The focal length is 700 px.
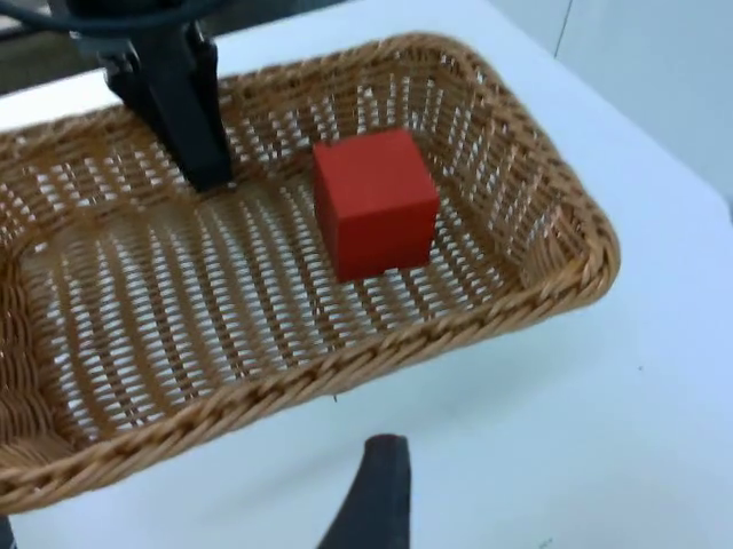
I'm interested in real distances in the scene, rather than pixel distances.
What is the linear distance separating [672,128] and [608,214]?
0.436 feet

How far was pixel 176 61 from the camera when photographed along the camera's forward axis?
33.3 centimetres

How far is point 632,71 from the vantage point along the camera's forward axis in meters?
0.749

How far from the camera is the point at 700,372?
1.915 feet

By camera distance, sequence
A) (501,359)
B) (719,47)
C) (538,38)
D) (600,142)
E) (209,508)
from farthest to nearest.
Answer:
(538,38) → (600,142) → (719,47) → (501,359) → (209,508)

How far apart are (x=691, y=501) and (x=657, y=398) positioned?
85 millimetres

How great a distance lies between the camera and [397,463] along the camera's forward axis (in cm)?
10.5

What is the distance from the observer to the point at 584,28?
0.784 metres

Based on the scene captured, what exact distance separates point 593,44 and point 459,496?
1.771 feet

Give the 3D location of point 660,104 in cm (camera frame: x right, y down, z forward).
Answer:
(30.8, -19.8, 73.5)

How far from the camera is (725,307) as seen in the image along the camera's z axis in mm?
627

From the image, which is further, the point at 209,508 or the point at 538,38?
the point at 538,38

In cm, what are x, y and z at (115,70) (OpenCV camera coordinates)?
(-11.6, -10.4, 32.7)

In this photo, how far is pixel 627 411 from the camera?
1.827 ft

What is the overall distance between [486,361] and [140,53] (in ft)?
1.198

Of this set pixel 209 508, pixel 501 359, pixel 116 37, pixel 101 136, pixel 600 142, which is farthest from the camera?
pixel 600 142

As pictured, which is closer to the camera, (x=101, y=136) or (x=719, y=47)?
(x=101, y=136)

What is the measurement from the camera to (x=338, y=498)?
50.0 cm

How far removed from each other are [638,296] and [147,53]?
47.4 cm

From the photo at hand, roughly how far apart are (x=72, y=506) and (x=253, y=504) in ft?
0.406

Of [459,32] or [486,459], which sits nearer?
[486,459]

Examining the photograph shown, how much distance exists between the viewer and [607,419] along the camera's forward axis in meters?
0.552

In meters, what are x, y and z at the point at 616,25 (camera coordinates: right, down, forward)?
(0.266, -0.284, 0.744)
